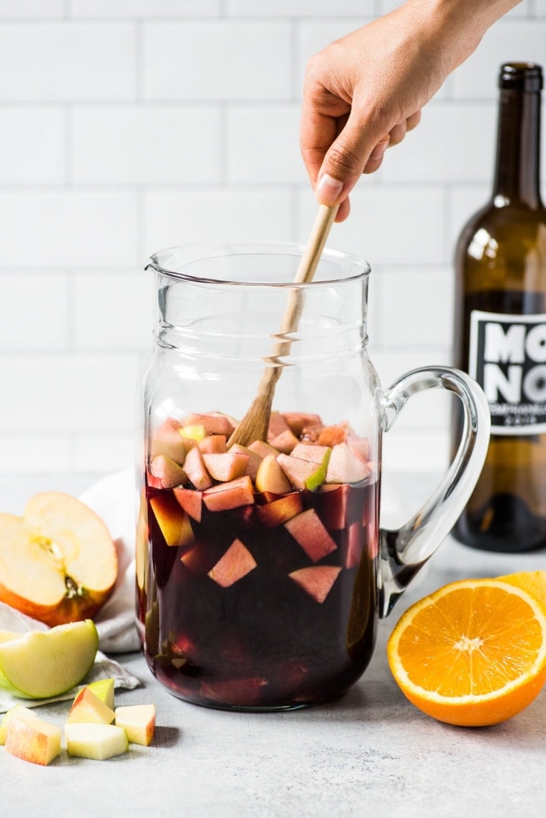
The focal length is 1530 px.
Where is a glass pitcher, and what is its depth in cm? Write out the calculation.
Location: (284, 492)
Edges: (271, 709), (277, 247)
Size in pixels = sqrt((277 - 271)**2 + (709 - 247)**2) = 462 px
True size ~ 24.0 cm
Depth = focal length * true size / size in pixels = 1530 * 24.0 / 462 = 79.5 cm
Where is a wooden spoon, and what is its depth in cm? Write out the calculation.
Location: (286, 327)
Edges: (244, 445), (329, 207)
Size in pixels = sqrt((329 - 244)**2 + (445 - 207)**2) = 253 px
True size ~ 13.0 cm
Depth = focal length * true size / size in pixels = 1530 * 13.0 / 253 = 78.6 cm
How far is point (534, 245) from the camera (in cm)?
100.4
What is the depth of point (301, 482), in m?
0.771
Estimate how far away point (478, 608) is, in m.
0.816
